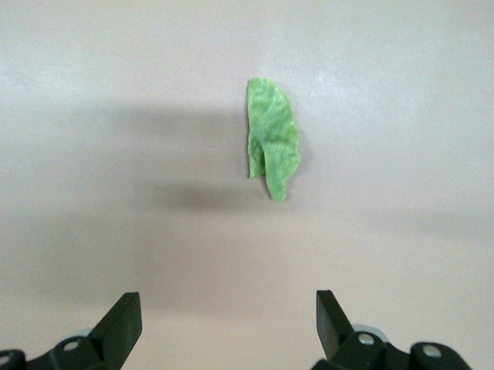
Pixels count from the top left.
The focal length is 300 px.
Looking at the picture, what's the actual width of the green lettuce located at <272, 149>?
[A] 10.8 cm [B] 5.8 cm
[B]
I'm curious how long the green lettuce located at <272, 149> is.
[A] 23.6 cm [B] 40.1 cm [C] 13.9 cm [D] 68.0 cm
[C]
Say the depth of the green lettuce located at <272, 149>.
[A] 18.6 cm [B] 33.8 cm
[B]
